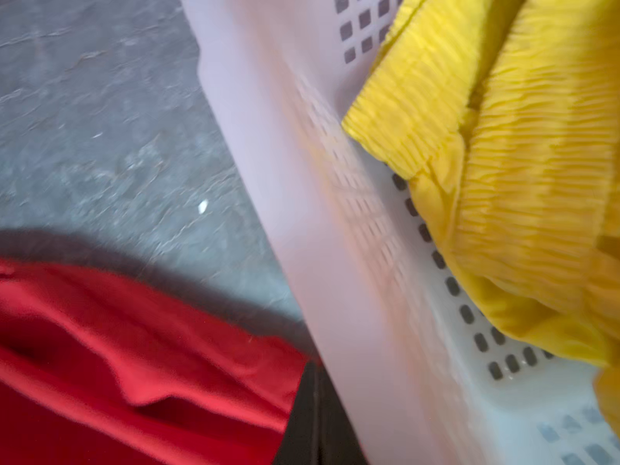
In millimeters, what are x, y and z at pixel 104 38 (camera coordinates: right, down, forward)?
(-154, -137, 197)

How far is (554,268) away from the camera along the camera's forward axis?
94 millimetres

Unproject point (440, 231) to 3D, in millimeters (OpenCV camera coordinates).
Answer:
(62, 0, 123)

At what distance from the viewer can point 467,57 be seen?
0.374ft

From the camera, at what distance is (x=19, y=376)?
15.0 centimetres

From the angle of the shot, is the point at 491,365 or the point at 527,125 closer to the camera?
the point at 527,125

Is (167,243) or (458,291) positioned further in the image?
(167,243)

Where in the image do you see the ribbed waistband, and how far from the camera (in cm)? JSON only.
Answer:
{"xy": [531, 181], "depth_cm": 10.0}

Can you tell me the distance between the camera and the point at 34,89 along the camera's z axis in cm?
20.6

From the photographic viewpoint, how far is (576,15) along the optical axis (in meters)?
0.094

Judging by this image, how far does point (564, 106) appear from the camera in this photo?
9.8cm

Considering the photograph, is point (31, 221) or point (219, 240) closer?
point (219, 240)

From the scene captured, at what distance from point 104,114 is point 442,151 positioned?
0.232m

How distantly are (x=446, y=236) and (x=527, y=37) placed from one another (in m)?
0.081

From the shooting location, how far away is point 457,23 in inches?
4.32

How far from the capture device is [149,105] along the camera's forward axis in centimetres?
19.0

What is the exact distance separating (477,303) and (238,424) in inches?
5.51

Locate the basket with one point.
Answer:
(310,202)

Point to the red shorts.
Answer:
(88, 362)

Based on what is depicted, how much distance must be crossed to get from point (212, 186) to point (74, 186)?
11.0cm
